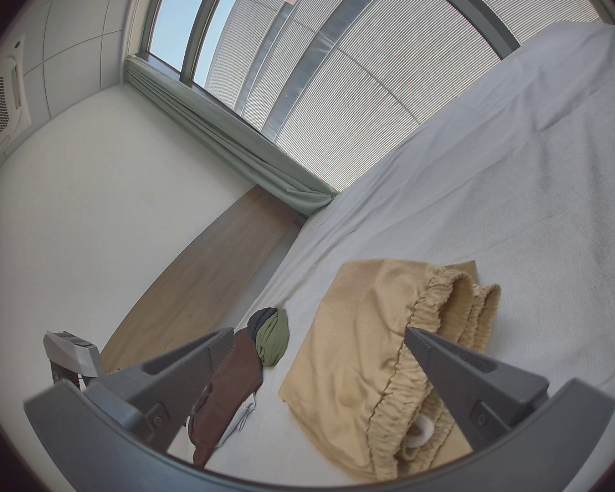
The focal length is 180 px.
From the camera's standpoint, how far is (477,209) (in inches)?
7.24

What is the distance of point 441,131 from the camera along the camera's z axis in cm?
42.2

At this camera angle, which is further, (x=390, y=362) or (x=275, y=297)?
(x=275, y=297)

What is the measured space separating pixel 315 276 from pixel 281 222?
84.5cm

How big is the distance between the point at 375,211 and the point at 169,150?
1.52 m

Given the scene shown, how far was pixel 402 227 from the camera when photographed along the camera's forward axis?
0.32 m

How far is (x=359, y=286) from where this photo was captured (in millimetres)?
239

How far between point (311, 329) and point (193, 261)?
0.91 meters

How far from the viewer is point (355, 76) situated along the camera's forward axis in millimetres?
721

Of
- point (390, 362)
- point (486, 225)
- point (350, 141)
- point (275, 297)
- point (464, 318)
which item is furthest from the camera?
point (350, 141)

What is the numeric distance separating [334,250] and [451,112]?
2.129 ft

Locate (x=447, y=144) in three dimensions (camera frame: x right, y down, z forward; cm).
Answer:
(35.1, -25.2, 34.9)

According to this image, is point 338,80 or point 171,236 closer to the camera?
point 338,80

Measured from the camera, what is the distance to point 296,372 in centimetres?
22.0

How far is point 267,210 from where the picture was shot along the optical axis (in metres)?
1.28

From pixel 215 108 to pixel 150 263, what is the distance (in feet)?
3.51

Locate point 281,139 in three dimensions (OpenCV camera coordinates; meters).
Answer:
(-0.185, -0.715, 1.129)

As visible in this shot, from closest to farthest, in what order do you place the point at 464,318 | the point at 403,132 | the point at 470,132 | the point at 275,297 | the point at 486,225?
the point at 464,318, the point at 486,225, the point at 470,132, the point at 275,297, the point at 403,132

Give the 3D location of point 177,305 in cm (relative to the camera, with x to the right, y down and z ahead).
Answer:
(-64.7, 29.7, 79.7)

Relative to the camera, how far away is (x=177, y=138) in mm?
1177

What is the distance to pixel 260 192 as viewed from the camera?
4.331ft

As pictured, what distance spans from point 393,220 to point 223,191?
1198 mm
